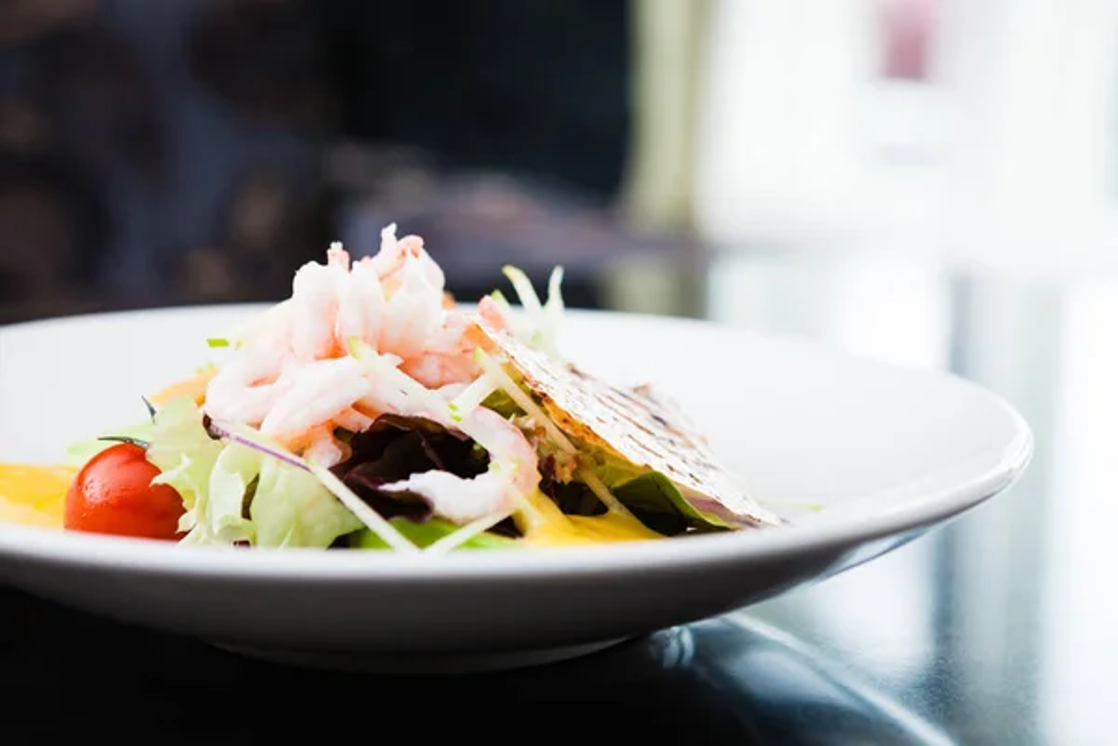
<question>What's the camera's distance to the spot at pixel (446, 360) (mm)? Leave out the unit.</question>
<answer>464</answer>
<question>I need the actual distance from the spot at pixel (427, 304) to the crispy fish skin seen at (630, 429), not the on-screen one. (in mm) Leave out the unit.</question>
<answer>50</answer>
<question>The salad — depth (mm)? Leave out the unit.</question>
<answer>442</answer>
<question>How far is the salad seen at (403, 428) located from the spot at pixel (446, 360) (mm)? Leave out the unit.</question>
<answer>27</answer>
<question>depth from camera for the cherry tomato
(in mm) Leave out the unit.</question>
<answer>461</answer>
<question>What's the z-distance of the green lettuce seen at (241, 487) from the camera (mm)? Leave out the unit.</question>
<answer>436</answer>
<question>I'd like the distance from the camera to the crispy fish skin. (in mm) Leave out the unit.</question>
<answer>457</answer>
